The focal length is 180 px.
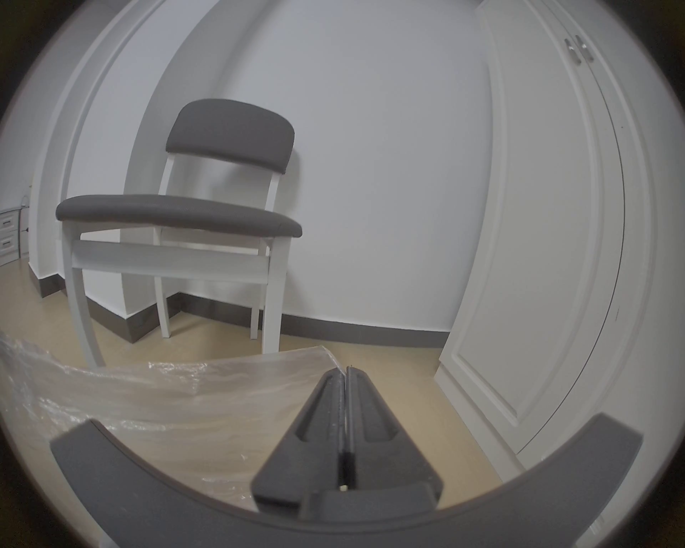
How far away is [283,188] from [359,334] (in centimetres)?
63.2

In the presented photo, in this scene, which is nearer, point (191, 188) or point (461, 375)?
point (461, 375)

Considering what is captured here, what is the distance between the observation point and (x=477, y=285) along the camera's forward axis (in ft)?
1.58

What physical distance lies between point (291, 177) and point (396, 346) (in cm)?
80.2

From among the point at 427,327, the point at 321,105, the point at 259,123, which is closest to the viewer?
the point at 259,123

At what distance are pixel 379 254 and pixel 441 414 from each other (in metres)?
0.57

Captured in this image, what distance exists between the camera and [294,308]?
0.69 meters

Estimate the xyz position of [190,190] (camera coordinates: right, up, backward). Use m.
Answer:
(-0.584, 0.319, -0.542)

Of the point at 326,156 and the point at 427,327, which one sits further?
the point at 427,327

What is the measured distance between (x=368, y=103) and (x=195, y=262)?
781 millimetres

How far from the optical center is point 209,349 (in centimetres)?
50.7

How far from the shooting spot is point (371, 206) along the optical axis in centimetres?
64.8

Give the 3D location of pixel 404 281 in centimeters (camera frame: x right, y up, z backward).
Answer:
(24.2, -2.9, -72.1)

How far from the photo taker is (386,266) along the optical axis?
0.70 meters

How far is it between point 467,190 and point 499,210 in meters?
0.32

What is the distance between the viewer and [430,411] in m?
0.45

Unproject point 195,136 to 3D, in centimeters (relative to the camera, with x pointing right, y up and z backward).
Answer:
(-42.6, 39.4, -36.4)

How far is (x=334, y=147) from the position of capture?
58.7 cm

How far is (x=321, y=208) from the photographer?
632 millimetres

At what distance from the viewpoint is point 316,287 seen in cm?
68.9

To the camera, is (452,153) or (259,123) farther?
(452,153)

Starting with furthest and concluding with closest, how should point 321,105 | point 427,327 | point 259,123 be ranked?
point 427,327
point 321,105
point 259,123

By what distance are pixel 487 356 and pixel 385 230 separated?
523mm
